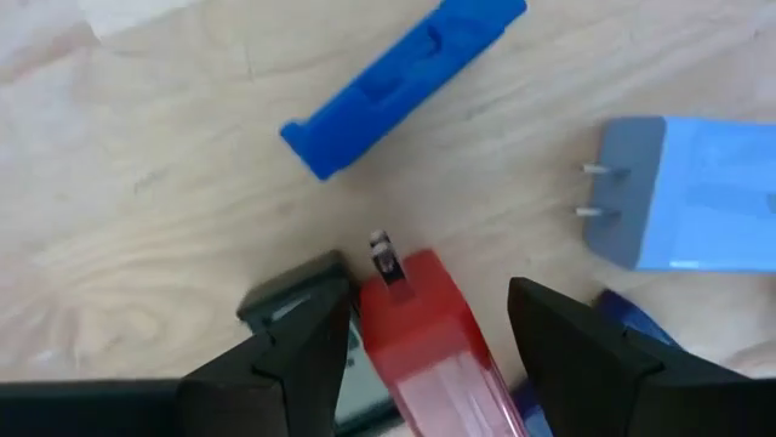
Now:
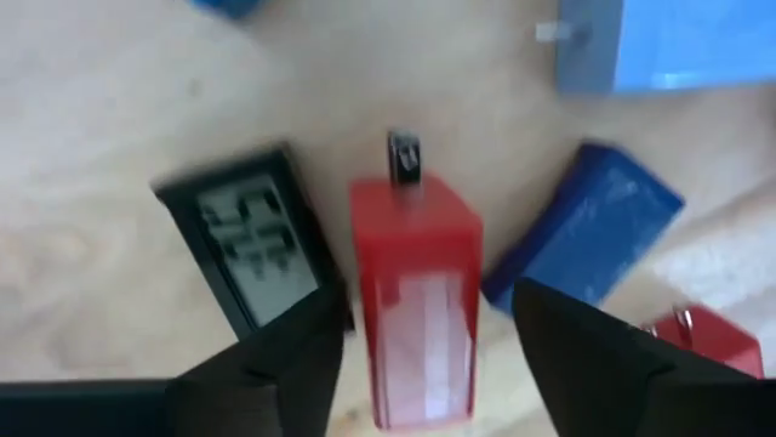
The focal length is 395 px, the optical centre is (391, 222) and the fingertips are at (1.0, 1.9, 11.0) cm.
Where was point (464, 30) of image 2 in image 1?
[513, 195]
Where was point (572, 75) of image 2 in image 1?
[602, 245]
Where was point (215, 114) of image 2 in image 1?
[295, 232]
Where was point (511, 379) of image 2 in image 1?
out of view
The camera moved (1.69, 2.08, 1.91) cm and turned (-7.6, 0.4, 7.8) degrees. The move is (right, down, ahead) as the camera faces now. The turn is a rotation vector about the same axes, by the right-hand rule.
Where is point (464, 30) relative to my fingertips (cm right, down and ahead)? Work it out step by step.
Match in image 1: (513, 195)
Lens distortion: small
Corrected for the turn = (513, 195) rotated by (7.6, -0.4, -7.8) degrees = (504, 125)
Disparity in y = 125 - 30 = 95 px
Pixels from centre = 125 - 222 = -97 px
Depth = (focal length * move down - pixels from centre * move ahead) / disparity = (395 * 2.08 - (-97) * 1.91) / 95 = (821.6 - (-185.27)) / 95 = 1006.87 / 95 = 10.6 cm
Right of the camera = (x - centre x) * depth / focal length = (464 - 391) * 10.6 / 395 = 2.0 cm
Down from the camera = (y - centre y) * depth / focal length = (30 - 222) * 10.6 / 395 = -5.2 cm
From the fingertips = (right, down, depth) - fingertips = (2.0, -5.2, 10.6) - (1.0, 1.9, 11.0) = (1.0, -7.1, -0.4) cm
Would closing now pinch that exact spot? no
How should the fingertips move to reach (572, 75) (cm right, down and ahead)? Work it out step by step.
Match in image 1: (602, 245)
Lens distortion: small
Corrected for the turn = (602, 245) rotated by (7.6, -0.4, -7.8) degrees = (597, 164)
Disparity in y = 164 - 75 = 89 px
Pixels from centre = 164 - 222 = -58 px
Depth = (focal length * move down - pixels from centre * move ahead) / disparity = (395 * 2.08 - (-58) * 1.91) / 89 = (821.6 - (-110.78)) / 89 = 932.38 / 89 = 10.5 cm
Right of the camera = (x - centre x) * depth / focal length = (572 - 391) * 10.5 / 395 = 4.8 cm
Down from the camera = (y - centre y) * depth / focal length = (75 - 222) * 10.5 / 395 = -3.9 cm
From the fingertips = (right, down, depth) - fingertips = (4.8, -3.9, 10.5) - (1.0, 1.9, 11.0) = (3.8, -5.8, -0.5) cm
Would closing now pinch that exact spot? no
